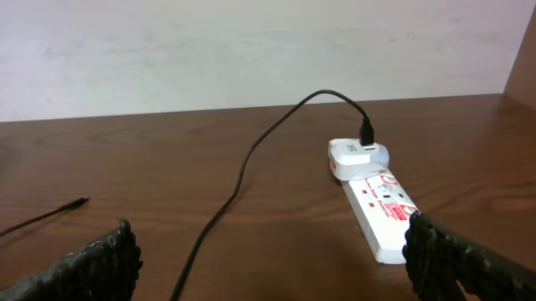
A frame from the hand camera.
To spot the socket near the end of an edge-to-edge sweep of the photo, should the sweep begin at the left or right edge? left
If this photo were printed on thin paper and viewed from the back against a light, which side would the white adapter be on, right or left? left
If detections are sorted by top-left-origin y in descending order, which comes first, the socket or the white adapter? the socket
